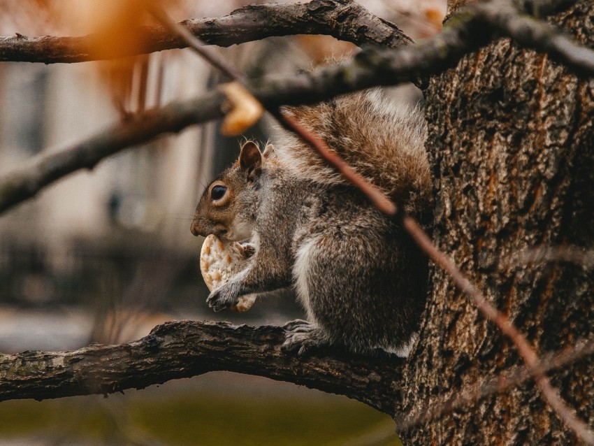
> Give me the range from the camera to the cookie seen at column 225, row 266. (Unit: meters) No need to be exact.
0.67
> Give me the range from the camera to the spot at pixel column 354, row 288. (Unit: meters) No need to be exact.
0.57
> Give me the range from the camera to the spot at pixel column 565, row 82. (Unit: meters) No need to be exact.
0.43
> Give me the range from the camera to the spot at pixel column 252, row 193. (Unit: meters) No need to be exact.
0.67
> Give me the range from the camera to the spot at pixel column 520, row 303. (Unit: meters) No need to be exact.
0.44
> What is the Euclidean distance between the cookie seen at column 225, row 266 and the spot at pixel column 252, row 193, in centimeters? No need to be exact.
5
